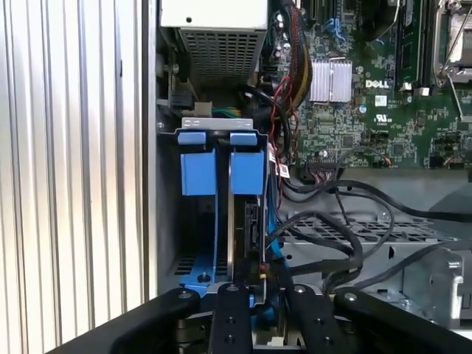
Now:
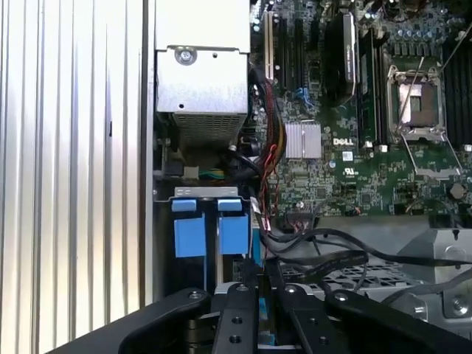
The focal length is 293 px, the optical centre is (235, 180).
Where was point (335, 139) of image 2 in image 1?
[367, 81]
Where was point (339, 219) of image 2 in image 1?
[366, 171]
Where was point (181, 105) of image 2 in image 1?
[189, 19]
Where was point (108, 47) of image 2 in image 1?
out of view
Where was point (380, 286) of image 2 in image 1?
[407, 241]
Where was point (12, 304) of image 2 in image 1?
[32, 244]
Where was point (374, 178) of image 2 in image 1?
[409, 127]
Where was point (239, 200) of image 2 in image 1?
[254, 134]
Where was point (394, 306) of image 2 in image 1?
[422, 261]
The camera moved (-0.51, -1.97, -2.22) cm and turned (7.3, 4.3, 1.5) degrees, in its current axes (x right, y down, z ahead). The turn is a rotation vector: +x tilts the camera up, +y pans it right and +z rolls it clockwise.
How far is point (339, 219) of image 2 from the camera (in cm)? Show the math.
Same point in image 1: (366, 171)
Lens distortion: small
With the camera's turn undone = (366, 171) rotated by (-7.3, -4.3, -1.5) degrees = (341, 205)
Parallax in y = 205 − 219 = -14 px
Pixels from centre = 205 − 180 = 25 px
Depth = (focal length × move down − pixels from centre × move ahead) / parallax = (293 × (-1.97) − 25 × (-2.22)) / (-14) = (-577.21 − (-55.5)) / (-14) = -521.71 / (-14) = 37.3 cm
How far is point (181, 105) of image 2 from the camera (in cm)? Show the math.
Same point in image 1: (189, 19)
Lens distortion: small
With the camera's turn undone = (189, 19) rotated by (-7.3, -4.3, -1.5) degrees = (166, 64)
Parallax in y = 64 − 105 = -41 px
Pixels from centre = 64 − 180 = -116 px
Depth = (focal length × move down − pixels from centre × move ahead) / parallax = (293 × (-1.97) − (-116) × (-2.22)) / (-41) = (-577.21 − 257.52) / (-41) = -834.73 / (-41) = 20.4 cm
